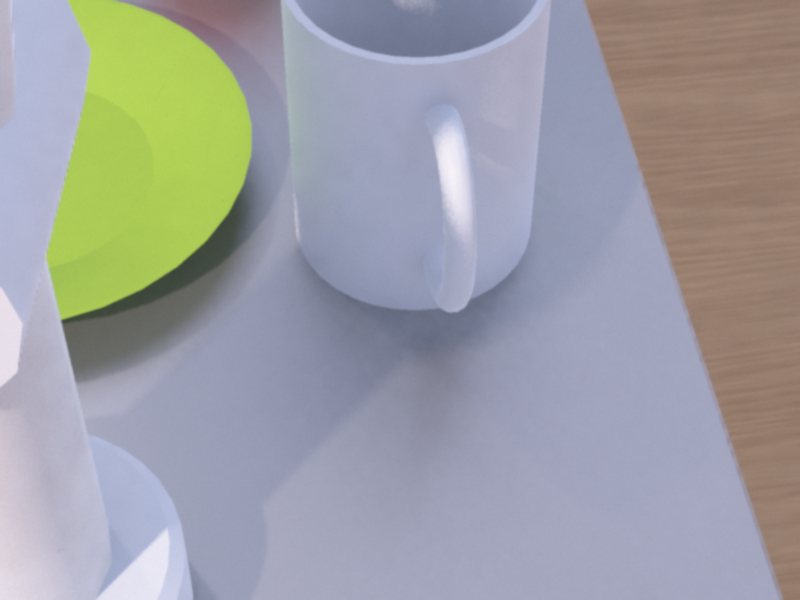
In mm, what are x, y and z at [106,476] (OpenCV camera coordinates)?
(-86, 52, 507)

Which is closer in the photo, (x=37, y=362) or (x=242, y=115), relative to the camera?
(x=37, y=362)

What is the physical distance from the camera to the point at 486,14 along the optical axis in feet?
1.925

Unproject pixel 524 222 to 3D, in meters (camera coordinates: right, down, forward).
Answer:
(0.043, -0.027, 0.595)

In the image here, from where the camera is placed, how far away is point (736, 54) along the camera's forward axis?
5.409 ft

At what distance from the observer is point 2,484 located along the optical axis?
1.369ft

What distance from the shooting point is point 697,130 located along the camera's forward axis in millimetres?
1582

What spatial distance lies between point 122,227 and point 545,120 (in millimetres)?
164

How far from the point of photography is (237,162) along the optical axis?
2.012 feet

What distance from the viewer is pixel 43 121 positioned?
362mm

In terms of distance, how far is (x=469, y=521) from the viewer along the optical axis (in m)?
0.539

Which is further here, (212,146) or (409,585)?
(212,146)

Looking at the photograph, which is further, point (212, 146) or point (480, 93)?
point (212, 146)

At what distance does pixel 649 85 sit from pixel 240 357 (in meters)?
1.102

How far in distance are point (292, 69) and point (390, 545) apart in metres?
0.151

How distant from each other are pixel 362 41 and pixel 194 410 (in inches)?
5.59

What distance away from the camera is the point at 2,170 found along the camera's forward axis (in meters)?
0.343
